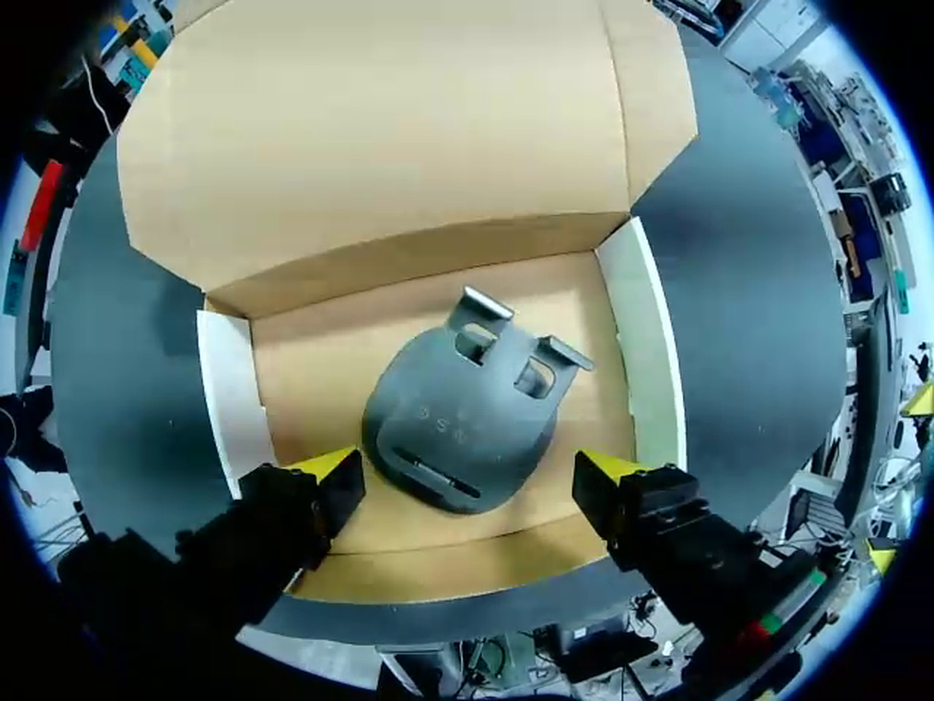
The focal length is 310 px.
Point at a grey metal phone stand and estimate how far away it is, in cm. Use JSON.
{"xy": [461, 408], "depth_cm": 11.8}
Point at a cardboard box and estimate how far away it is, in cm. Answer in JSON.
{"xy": [355, 164], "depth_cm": 8.5}
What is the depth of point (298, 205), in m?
0.087
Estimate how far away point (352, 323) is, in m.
0.136
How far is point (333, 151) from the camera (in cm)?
8.0
